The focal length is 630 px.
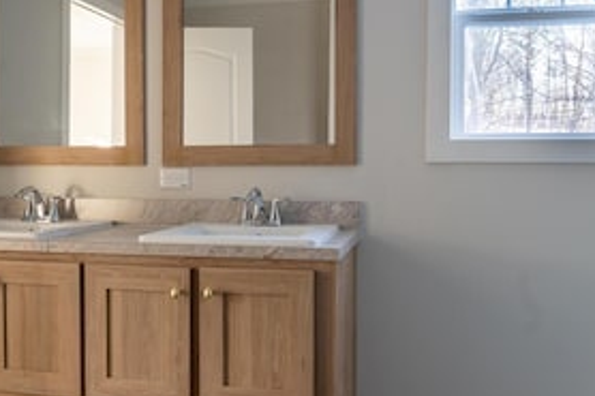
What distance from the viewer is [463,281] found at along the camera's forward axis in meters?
2.14

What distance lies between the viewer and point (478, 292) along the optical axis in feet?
7.00

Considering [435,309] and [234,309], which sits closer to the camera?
[234,309]

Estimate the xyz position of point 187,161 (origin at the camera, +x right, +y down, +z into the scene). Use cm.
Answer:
(-40, -14, 231)

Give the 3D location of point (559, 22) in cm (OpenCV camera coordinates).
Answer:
(88, -59, 211)

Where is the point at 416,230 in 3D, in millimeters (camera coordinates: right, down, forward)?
(405, 107, 2163)

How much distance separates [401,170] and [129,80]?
3.46ft

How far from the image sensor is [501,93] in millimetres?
2164

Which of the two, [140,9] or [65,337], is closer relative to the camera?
[65,337]

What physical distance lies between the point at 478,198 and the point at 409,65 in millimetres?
506

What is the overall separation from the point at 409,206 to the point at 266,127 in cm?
57

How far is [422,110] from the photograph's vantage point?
2.15m

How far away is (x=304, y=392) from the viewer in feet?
5.67

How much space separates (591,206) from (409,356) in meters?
0.78

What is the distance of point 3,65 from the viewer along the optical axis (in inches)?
98.0

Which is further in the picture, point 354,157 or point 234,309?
point 354,157

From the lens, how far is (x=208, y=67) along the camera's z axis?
90.1 inches

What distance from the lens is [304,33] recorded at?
2.21 metres

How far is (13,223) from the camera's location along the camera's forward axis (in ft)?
7.59

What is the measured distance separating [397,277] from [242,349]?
26.1 inches

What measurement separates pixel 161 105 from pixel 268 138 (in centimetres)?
43
